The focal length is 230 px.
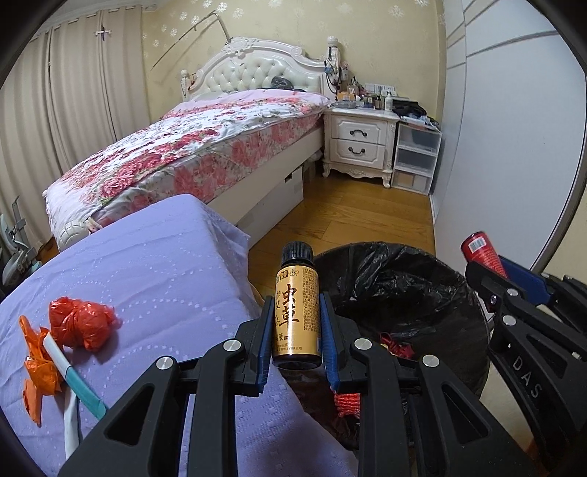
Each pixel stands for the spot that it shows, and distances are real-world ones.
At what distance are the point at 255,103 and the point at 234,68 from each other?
97.6cm

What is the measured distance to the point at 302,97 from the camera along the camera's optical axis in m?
1.242

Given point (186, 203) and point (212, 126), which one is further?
point (212, 126)

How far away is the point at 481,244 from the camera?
0.113 meters

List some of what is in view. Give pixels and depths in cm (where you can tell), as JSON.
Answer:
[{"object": "white nightstand", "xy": [361, 143], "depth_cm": 143.4}, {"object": "small gold bottle", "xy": [296, 312], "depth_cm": 10.0}, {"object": "crumpled red plastic bag", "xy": [83, 323]}, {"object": "floral cover", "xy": [191, 158], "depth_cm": 60.7}, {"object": "purple-covered table", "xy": [154, 264], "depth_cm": 20.1}, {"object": "white-and-teal tube", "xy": [73, 382]}]

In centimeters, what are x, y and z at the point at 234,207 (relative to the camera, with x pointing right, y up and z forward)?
(-25.2, 15.7, 88.6)

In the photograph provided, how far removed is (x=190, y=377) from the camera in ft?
0.203

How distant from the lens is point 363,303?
306 millimetres

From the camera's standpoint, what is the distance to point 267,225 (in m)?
1.215

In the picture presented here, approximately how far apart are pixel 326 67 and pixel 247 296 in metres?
1.954

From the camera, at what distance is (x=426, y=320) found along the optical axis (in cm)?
27.6

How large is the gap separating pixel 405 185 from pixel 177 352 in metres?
1.767

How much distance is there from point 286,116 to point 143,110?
8.153ft

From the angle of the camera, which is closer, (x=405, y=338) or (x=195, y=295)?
(x=195, y=295)

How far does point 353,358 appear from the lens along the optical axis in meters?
0.073

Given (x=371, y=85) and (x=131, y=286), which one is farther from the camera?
(x=371, y=85)

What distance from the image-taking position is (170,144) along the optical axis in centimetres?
60.7

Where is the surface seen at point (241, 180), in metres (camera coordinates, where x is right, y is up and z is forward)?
(-0.224, 0.266, 0.862)
